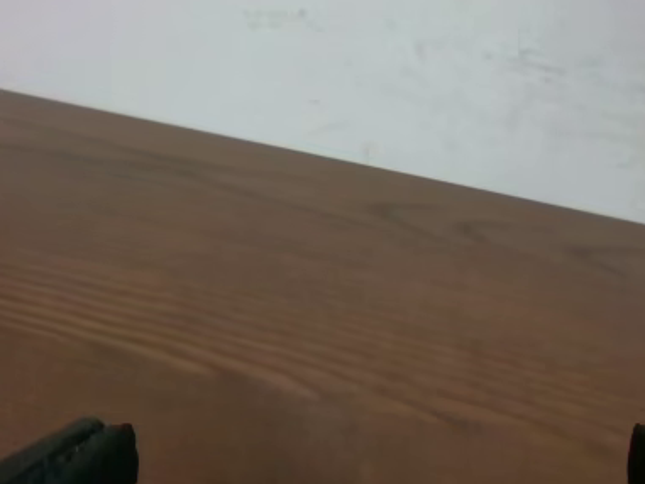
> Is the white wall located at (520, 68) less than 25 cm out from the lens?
no
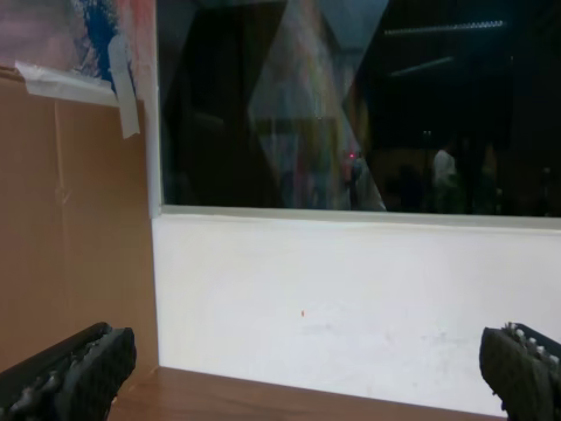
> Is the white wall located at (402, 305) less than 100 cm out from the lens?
yes
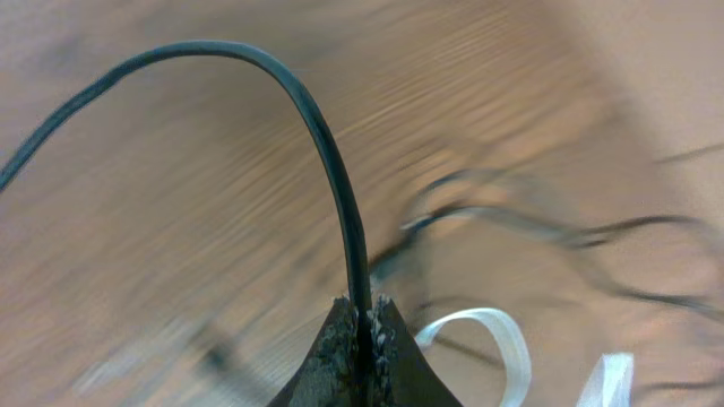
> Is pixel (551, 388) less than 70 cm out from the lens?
yes
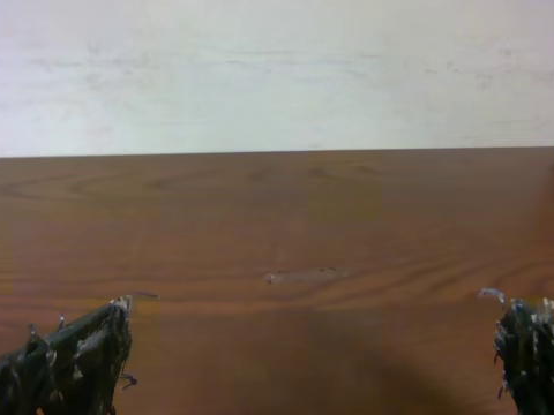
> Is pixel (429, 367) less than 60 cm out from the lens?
yes
